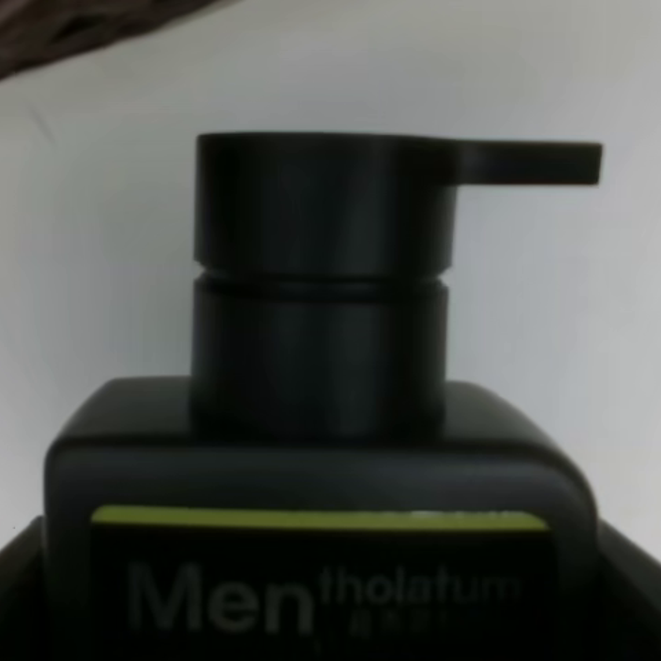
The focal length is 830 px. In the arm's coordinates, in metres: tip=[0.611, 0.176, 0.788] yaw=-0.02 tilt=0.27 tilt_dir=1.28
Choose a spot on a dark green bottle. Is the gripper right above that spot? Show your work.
Dark green bottle: at (311, 499)
Going straight down, the gripper lands at: (309, 540)
Error right in the image ≈ -0.002 m
Error up in the image ≈ 0.017 m
Image right, in the arm's axes = (cos(yaw), sin(yaw)) = (cos(-0.02), sin(-0.02)) = (1.000, -0.020)
Image up, in the arm's axes = (-sin(yaw), cos(yaw)) = (0.020, 1.000)
Move = error right * image right + error up * image up = -0.002 * (1.000, -0.020) + 0.017 * (0.020, 1.000) = (-0.002, 0.017) m
Target = tip + move = (0.611, 0.176) + (-0.002, 0.017) = (0.609, 0.193) m
Length of the move = sqrt((-0.002)^2 + 0.017^2) = 0.017 m
Lined up (within 0.02 m)? 0.017 < 0.02, so yes
